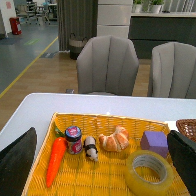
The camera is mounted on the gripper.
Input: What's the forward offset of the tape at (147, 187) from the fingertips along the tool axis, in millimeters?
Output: 139 mm.
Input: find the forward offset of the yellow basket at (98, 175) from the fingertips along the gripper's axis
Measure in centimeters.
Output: 19.9 cm.
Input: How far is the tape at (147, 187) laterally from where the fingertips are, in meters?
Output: Right: 0.130 m.
